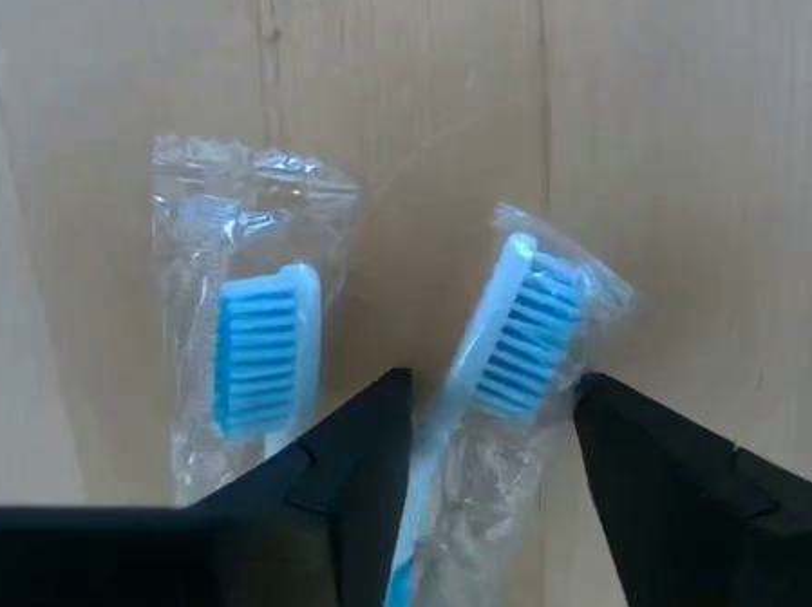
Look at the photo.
[request] Determine the length of the toothbrush at 268,304. Report lengths in inches. Tell me briefly.
[reply] My estimate is 1.1 in.
[request] the toothbrush at 268,304, width
Report lengths in inches. Tell me briefly.
[reply] That'd be about 0.7 in.
[request] The toothbrush at 268,304 — depth? Report lengths in inches. Tell me briefly.
[reply] About 3.7 in.
